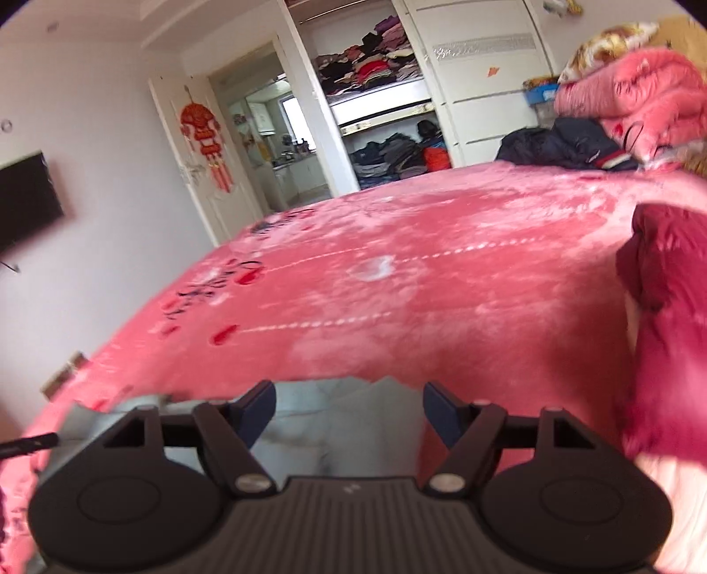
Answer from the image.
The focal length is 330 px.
What's the camera depth reading for the spot at 567,135? About 71.7 cm
Distance between the spot at 179,271 and the spot at 210,537 please About 227.4 cm
how far away is the spot at 102,199 from the camera in this shot About 142.8 cm
How far is the spot at 229,71 from where the picture was taken? About 234.1 cm
